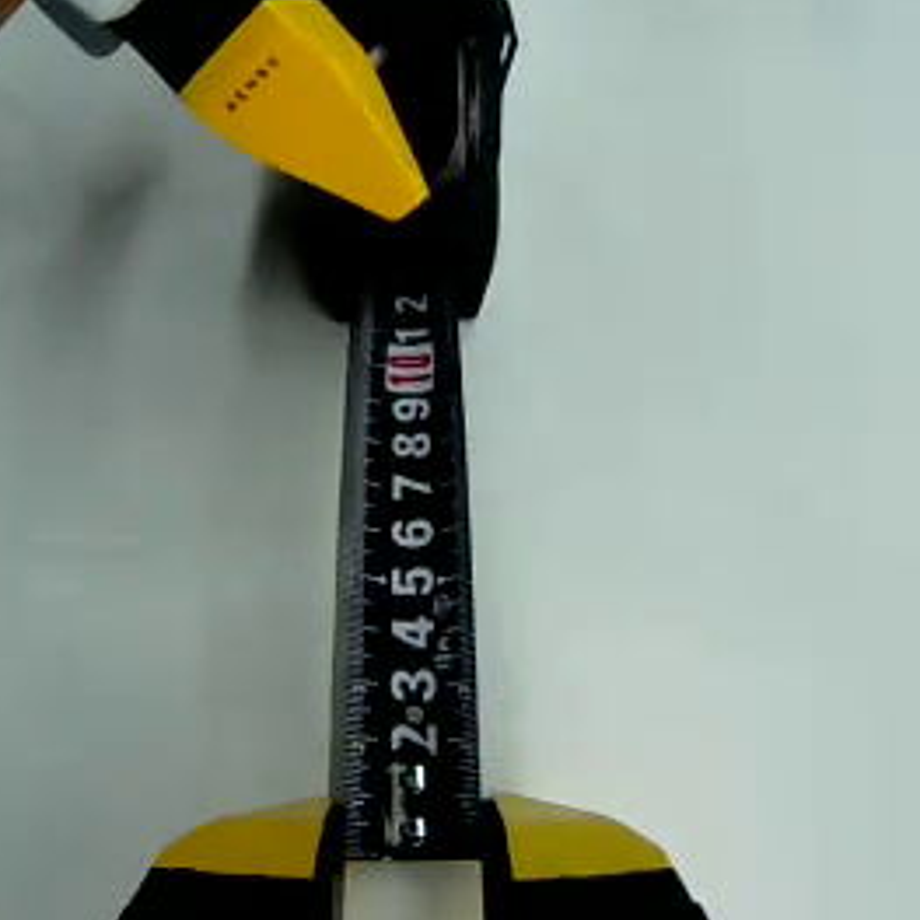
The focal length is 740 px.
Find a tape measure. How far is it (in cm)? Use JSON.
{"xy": [407, 694], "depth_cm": 11.7}
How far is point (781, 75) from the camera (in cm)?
24.6
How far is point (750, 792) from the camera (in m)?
0.122
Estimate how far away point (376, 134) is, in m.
0.127
